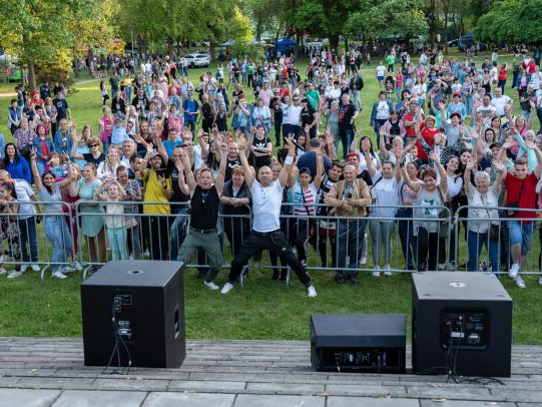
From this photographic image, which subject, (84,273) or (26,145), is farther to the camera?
(26,145)

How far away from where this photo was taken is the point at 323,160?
1160 centimetres

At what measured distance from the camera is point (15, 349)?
757cm

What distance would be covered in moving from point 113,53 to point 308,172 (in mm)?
55606

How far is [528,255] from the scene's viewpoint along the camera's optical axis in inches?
419

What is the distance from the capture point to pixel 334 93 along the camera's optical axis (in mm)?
23400

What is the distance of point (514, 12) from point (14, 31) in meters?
31.4

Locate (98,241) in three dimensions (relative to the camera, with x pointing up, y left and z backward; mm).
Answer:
(-557, 2553, -10721)

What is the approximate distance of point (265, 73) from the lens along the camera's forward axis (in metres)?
34.7

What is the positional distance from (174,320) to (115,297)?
2.04ft

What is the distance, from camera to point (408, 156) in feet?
39.6

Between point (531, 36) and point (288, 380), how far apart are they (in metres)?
41.4

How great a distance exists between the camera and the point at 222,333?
28.3 ft

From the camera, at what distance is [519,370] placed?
21.5ft

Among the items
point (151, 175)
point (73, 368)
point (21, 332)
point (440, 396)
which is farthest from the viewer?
point (151, 175)

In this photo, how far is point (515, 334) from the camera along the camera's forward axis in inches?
330

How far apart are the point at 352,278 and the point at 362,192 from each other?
3.99 ft

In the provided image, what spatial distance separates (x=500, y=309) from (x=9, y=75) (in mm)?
49420

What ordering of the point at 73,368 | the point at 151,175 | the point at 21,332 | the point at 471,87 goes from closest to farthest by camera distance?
the point at 73,368
the point at 21,332
the point at 151,175
the point at 471,87

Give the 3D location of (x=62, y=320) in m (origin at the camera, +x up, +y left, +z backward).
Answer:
(-1.46, 2.61, -9.07)

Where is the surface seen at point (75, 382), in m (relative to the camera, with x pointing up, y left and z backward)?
(-1.37, 1.49, -5.53)

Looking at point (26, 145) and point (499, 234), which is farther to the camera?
point (26, 145)
